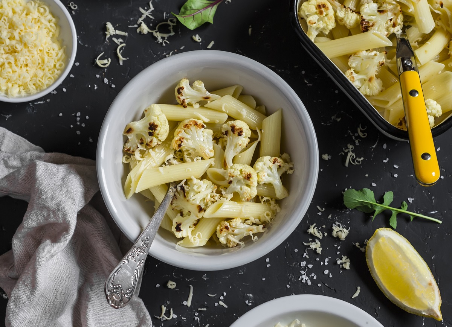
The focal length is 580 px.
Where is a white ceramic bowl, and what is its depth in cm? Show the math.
Position in the image: (212, 79)
Endpoints: (98, 142), (317, 158)
Size in the image = sqrt((317 - 98)^2 + (158 - 142)^2) = 220 px
Actual size ≈ 15.0 cm
Distance = focal length * actual size / size in the image = 580 * 15.0 / 220 = 39.5 cm
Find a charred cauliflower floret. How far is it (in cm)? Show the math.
Position in the image: (147, 130)
Endpoints: (124, 151), (163, 114)
Size in the image = sqrt((163 - 124)^2 + (151 - 114)^2) = 54 px
Actual size ≈ 3.7 cm
Distance = focal length * actual size / size in the image = 580 * 3.7 / 54 = 39.7 cm
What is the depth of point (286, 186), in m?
0.42
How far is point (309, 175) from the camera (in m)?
0.39
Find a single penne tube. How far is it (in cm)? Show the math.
Position in the image: (172, 174)
Endpoints: (138, 183), (213, 161)
Size in the image = sqrt((213 - 138)^2 + (183 - 161)^2) = 78 px
Actual size ≈ 5.3 cm
Distance = focal length * actual size / size in the image = 580 * 5.3 / 78 = 39.4 cm
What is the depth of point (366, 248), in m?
0.45
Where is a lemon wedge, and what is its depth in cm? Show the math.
Position in the image: (402, 274)
Endpoints: (373, 233), (437, 319)
Size in the image = sqrt((437 - 373)^2 + (319 - 233)^2) = 107 px
Actual size ≈ 8.0 cm
Distance = focal length * actual size / size in the image = 580 * 8.0 / 107 = 43.4 cm
